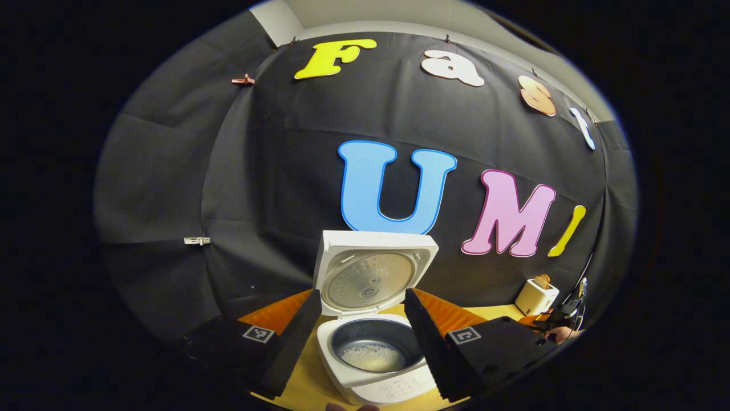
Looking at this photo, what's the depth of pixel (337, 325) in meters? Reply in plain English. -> The depth is 0.338 metres.
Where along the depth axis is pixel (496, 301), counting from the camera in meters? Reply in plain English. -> Depth: 0.558 metres.
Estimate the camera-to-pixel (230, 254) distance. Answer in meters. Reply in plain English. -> Looks like 0.542 metres.
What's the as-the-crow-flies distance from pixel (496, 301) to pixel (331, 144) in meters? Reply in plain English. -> Around 0.976 metres.
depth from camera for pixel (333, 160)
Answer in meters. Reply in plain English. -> 0.514 metres from the camera.
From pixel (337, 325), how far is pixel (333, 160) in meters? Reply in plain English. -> roughly 0.500 metres
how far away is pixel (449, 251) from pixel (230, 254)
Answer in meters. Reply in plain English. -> The distance is about 0.793 metres.
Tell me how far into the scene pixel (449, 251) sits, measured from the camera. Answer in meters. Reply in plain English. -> Maybe 0.528 metres.
